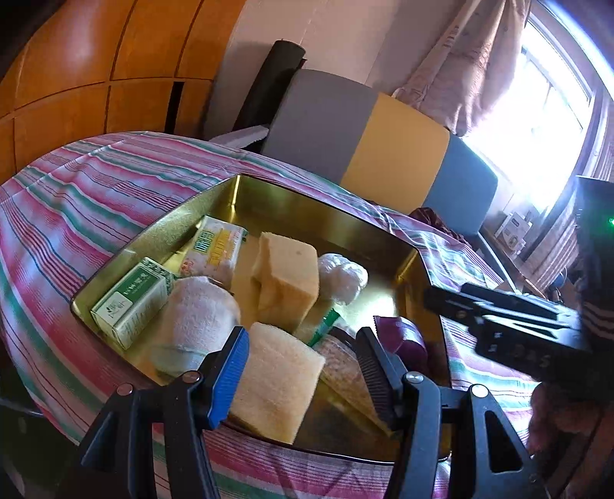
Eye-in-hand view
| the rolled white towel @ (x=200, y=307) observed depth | 14 cm |
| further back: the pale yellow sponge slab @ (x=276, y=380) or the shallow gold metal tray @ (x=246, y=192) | the shallow gold metal tray |
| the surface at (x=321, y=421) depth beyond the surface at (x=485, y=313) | 5 cm |
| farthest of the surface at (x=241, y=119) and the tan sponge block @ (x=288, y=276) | the surface at (x=241, y=119) |
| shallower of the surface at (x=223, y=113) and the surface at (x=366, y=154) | the surface at (x=366, y=154) |
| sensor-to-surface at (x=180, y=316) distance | 14 cm |
